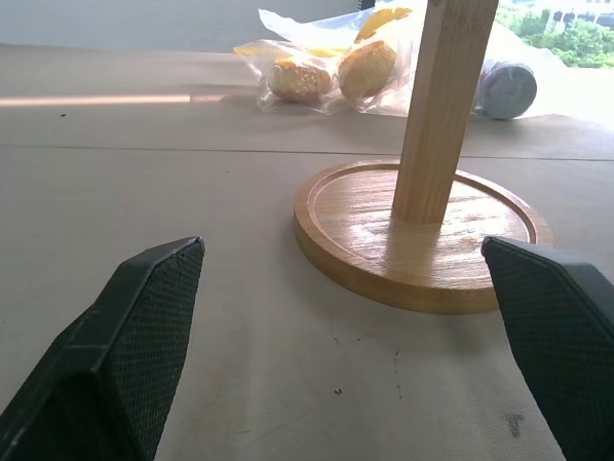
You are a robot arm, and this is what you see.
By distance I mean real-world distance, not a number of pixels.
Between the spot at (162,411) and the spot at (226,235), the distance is 4.8 in.
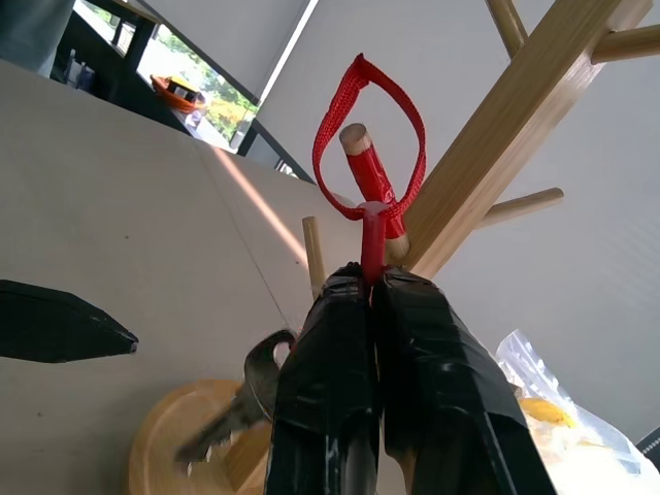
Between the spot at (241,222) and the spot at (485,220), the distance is 14.9 in.
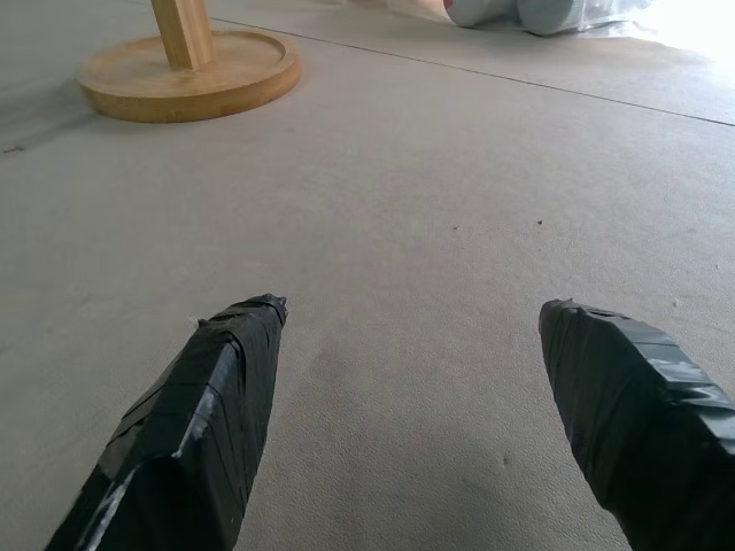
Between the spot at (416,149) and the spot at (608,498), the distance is 6.9 in.
